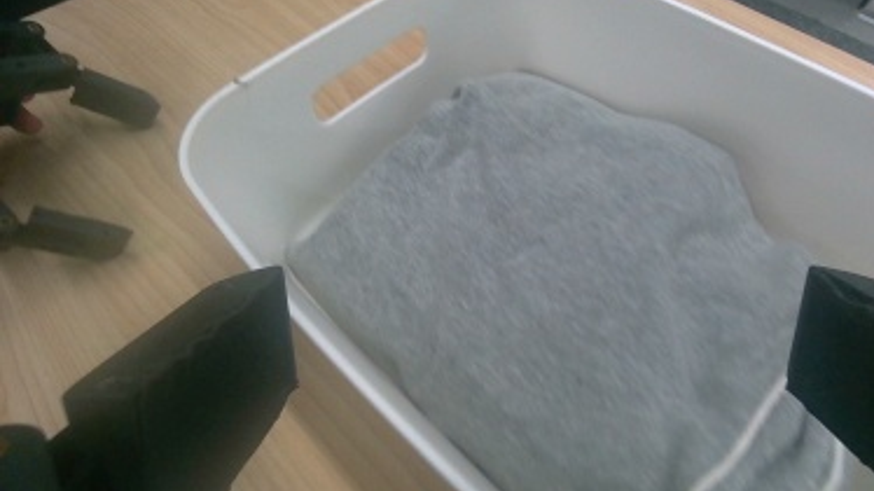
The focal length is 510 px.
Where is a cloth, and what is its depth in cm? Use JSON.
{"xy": [540, 260], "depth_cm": 20.7}
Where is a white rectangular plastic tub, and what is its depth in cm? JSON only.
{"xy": [868, 178], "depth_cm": 21.2}
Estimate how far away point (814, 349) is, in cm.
8.0
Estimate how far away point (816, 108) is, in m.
0.210
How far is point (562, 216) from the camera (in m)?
0.213
